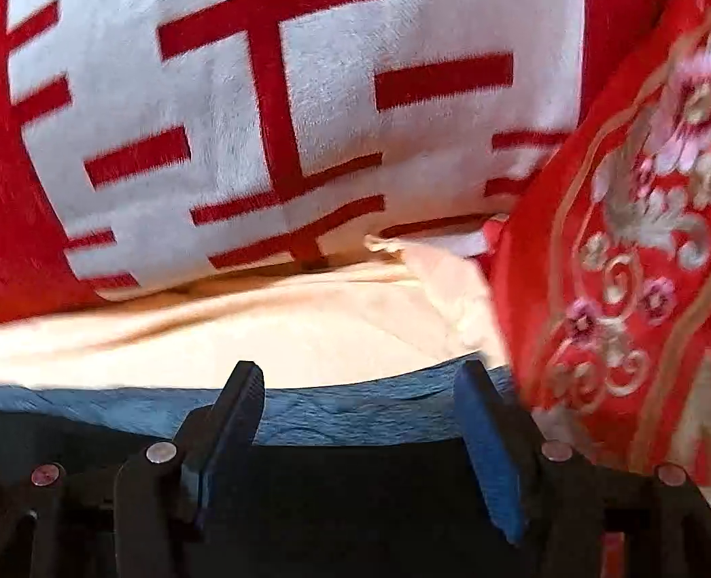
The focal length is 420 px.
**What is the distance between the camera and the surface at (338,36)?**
Approx. 0.173 m.

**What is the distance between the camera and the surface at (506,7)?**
Approx. 0.162 m.

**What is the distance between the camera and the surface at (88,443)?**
Approx. 0.277 m.

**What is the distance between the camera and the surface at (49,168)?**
Approx. 0.213 m.

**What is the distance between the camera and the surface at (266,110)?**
Approx. 0.201 m.

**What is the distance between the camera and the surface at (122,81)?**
Approx. 0.180 m.

